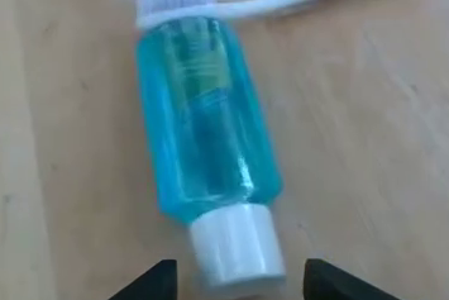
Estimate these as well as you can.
How far up or down in the gripper frame must the TCP shift to be aligned with the blue mouthwash bottle near (218, 179)?
2.4 centimeters up in the tool frame.

What forward advance puts the fingertips level with the blue mouthwash bottle near (218, 179)?
0.9 centimeters in the pointing direction.

Tell me the sideways offset of the blue mouthwash bottle near (218, 179) relative to the end effector.
Something like 0.5 centimeters left.

